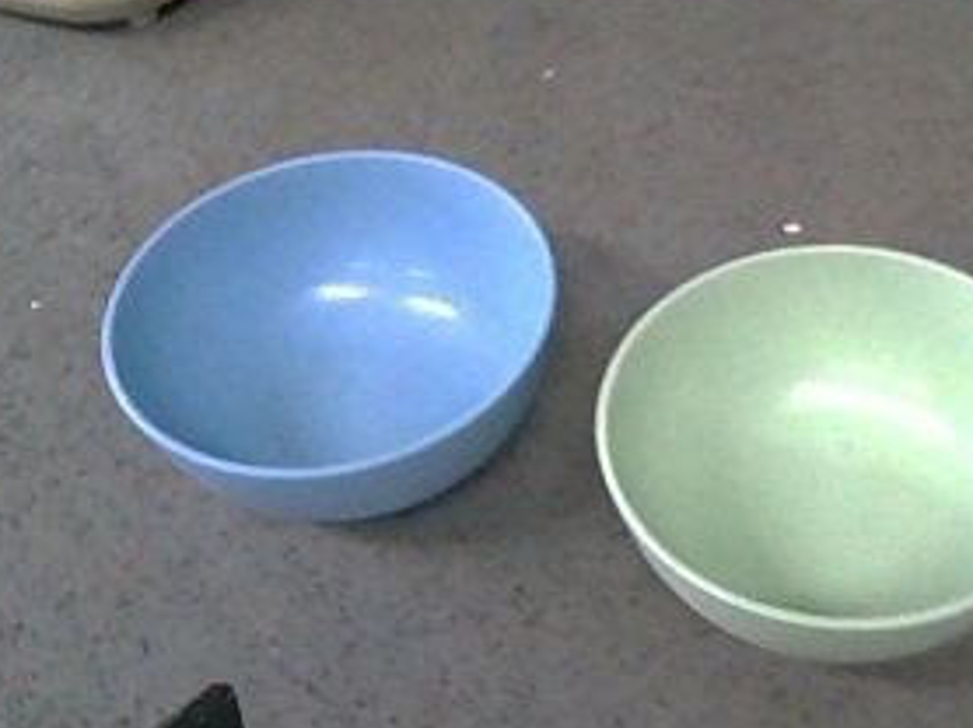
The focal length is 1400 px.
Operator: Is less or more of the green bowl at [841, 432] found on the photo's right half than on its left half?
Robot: more
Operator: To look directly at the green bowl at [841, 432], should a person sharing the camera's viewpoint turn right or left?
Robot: right
